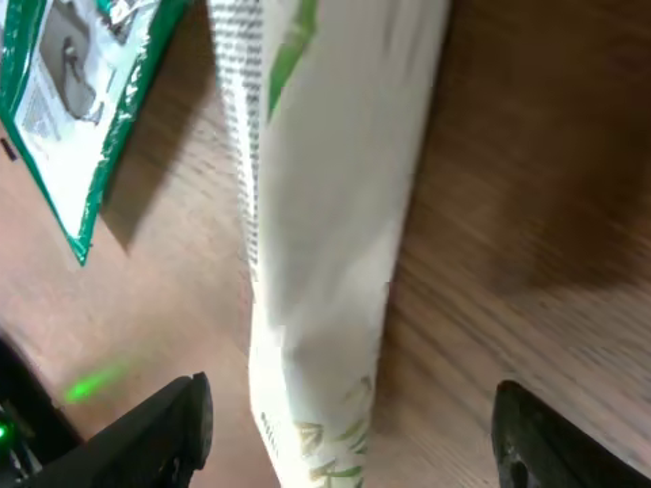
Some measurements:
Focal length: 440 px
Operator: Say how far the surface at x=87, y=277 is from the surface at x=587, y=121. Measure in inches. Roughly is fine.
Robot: 11 inches.
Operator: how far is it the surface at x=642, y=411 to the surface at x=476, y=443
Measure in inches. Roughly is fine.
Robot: 2 inches.
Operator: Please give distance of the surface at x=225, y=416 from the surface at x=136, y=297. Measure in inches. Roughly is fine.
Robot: 3 inches.
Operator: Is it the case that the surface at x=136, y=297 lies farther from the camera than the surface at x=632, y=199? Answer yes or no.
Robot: Yes.
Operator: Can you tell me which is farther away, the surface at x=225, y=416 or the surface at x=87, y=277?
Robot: The surface at x=87, y=277.
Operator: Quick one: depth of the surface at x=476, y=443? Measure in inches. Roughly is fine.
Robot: 5 inches.
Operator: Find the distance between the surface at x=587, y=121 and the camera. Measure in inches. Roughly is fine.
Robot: 4 inches.
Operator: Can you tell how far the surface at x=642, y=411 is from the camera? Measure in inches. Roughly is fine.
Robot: 4 inches.
